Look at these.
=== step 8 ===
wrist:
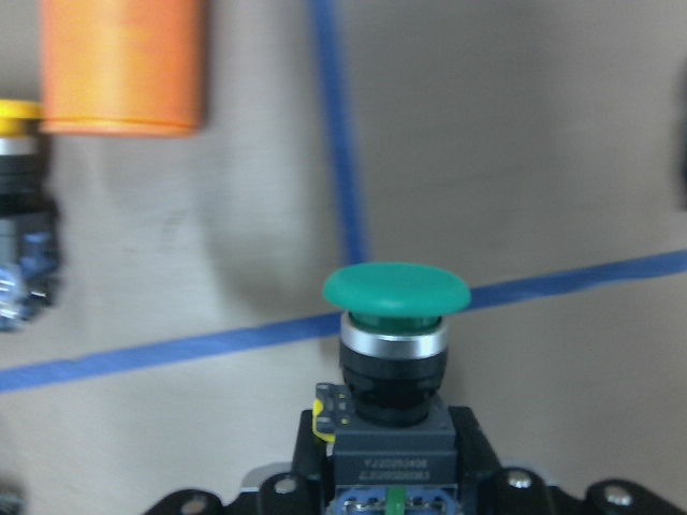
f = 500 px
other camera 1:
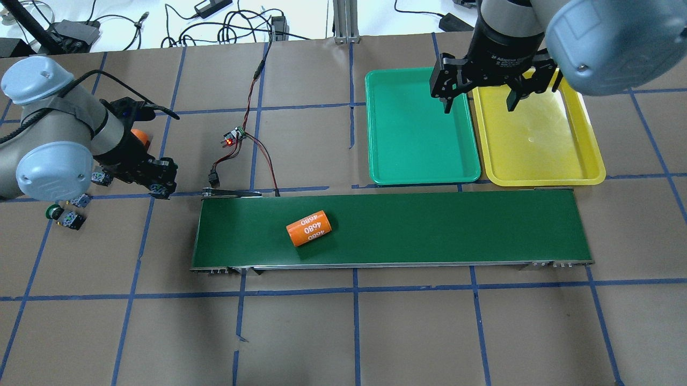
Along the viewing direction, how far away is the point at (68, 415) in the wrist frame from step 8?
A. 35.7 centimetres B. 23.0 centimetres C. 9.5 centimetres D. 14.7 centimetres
B.
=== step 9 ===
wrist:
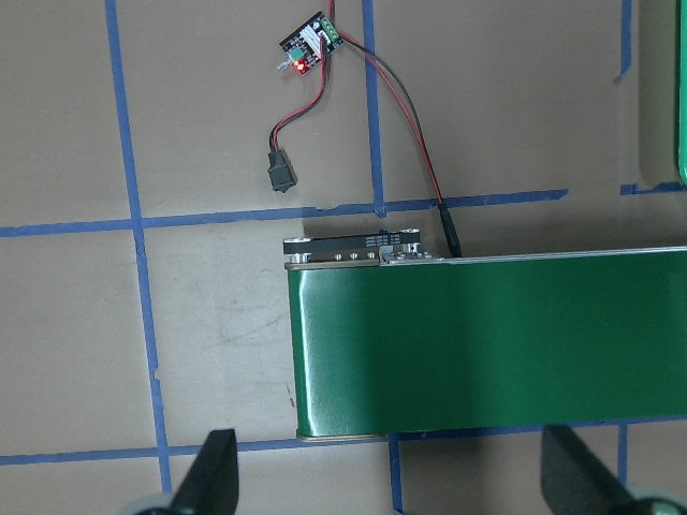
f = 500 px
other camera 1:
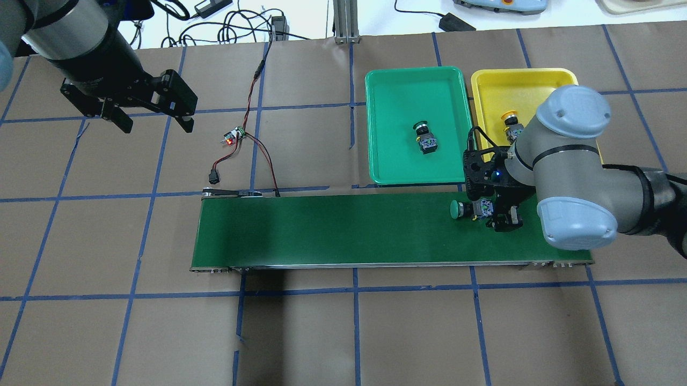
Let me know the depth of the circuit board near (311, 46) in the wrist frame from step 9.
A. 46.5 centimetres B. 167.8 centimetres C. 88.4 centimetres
A.
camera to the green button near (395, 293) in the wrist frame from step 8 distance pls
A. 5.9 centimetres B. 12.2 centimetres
B.
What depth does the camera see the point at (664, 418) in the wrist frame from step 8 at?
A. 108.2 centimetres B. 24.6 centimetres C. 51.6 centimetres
B.
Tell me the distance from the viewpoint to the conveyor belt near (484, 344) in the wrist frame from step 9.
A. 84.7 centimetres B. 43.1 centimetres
B.
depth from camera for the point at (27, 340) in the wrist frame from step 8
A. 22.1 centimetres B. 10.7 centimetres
A.
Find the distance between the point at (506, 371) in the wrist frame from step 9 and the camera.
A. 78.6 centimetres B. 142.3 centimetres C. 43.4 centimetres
C.
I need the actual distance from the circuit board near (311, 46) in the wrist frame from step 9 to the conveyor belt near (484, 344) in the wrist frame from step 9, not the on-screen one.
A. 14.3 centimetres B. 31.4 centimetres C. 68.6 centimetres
B.
